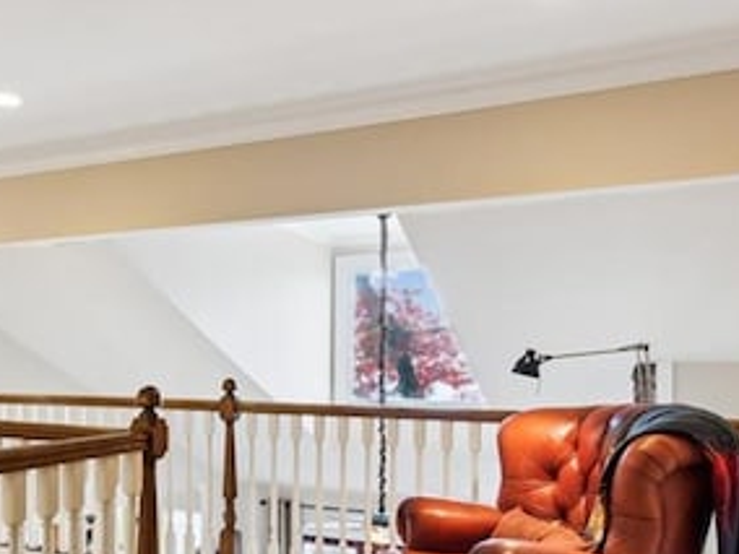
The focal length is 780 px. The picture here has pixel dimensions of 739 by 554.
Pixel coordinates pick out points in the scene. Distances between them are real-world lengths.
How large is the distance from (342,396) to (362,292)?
0.95 meters

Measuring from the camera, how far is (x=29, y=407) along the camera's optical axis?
14.2 ft

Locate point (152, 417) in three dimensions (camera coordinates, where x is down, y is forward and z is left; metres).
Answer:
(0.42, 2.24, 0.65)

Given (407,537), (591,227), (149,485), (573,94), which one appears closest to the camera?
(149,485)

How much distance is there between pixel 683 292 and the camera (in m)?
4.74

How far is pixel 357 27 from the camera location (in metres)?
3.14

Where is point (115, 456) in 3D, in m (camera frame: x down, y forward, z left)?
(0.51, 2.08, 0.72)

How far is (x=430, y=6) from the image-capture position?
3.01m

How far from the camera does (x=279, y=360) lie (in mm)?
6641

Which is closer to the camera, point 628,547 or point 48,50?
point 628,547

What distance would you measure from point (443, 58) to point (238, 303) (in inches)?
123

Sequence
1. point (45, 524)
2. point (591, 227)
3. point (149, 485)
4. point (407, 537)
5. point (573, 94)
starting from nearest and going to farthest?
point (45, 524) → point (149, 485) → point (407, 537) → point (573, 94) → point (591, 227)

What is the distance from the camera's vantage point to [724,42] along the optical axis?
11.4ft

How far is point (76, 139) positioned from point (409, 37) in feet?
6.91

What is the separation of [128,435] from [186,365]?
13.9ft

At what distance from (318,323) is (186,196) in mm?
3010

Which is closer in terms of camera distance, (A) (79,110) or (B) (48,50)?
(B) (48,50)

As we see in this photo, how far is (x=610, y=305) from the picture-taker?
16.1 ft

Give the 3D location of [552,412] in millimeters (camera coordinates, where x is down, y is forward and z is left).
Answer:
(544, 3276, -690)

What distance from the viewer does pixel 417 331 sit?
6.99m

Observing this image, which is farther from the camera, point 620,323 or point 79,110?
point 620,323

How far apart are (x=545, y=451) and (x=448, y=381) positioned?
3.84 meters

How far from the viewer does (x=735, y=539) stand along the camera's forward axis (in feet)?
8.11
